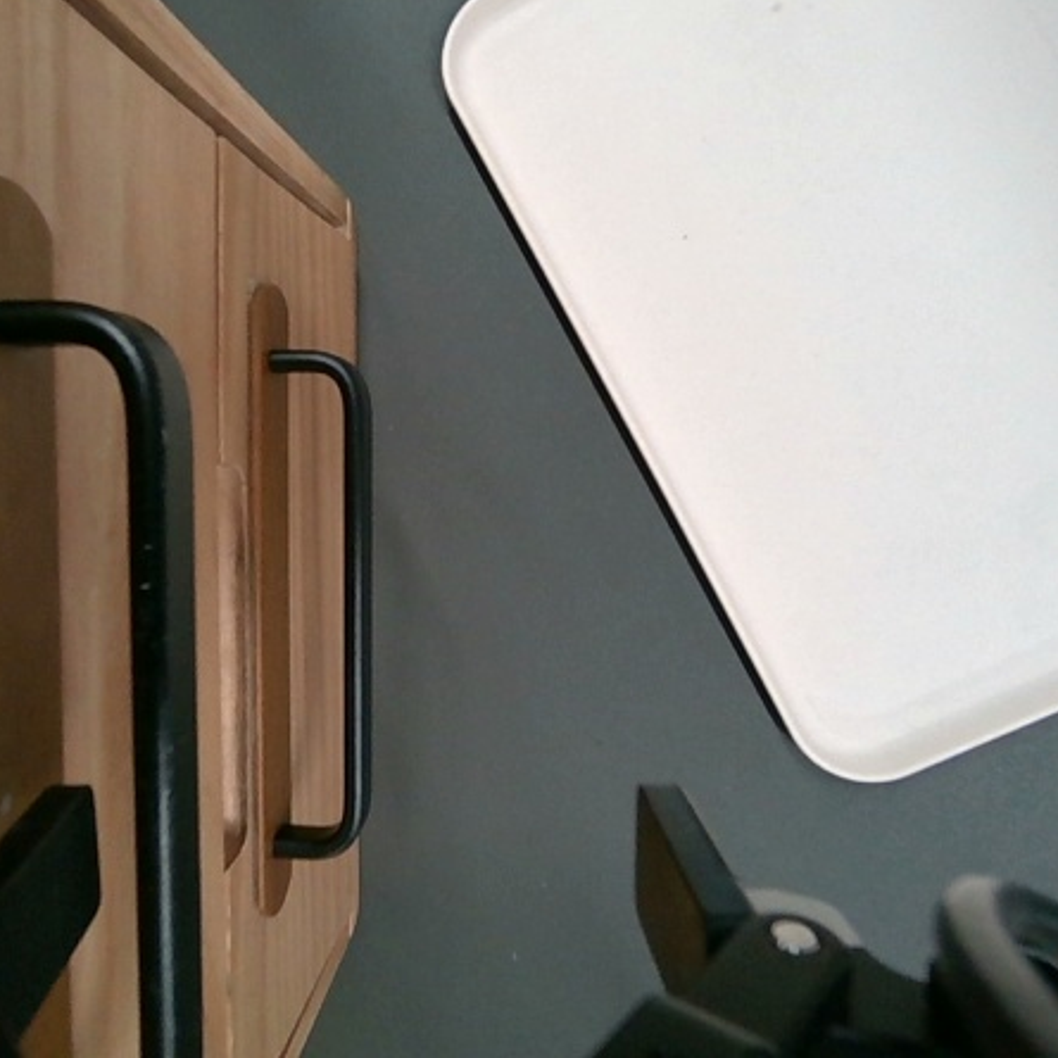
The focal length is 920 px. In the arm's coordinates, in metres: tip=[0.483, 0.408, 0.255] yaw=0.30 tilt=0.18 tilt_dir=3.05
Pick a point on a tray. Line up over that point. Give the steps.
Tray: pixel (878, 300)
Going straight down, the gripper lands at: (495, 570)
Error right in the image ≈ 0.162 m
Error up in the image ≈ 0.115 m
Image right, in the arm's axes = (cos(yaw), sin(yaw)) = (cos(0.30), sin(0.30)) = (0.955, 0.296)
Image up, in the arm's axes = (-sin(yaw), cos(yaw)) = (-0.296, 0.955)
Move = error right * image right + error up * image up = 0.162 * (0.955, 0.296) + 0.115 * (-0.296, 0.955) = (0.121, 0.158) m
Target = tip + move = (0.483, 0.408) + (0.121, 0.158) = (0.604, 0.566) m
Length of the move = sqrt(0.121^2 + 0.158^2) = 0.199 m
Lined up before moving (within 0.02 m)? 0.199 >= 0.02, so no
